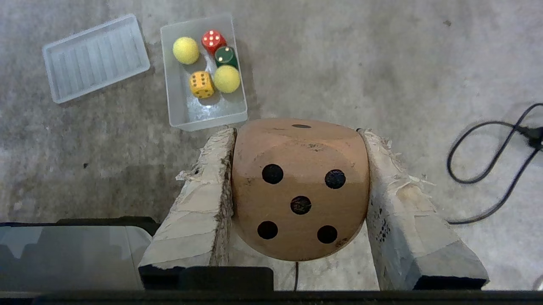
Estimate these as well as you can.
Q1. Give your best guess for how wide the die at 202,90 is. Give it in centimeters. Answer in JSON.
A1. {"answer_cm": 5.3}

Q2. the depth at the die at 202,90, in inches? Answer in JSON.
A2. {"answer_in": 25.8}

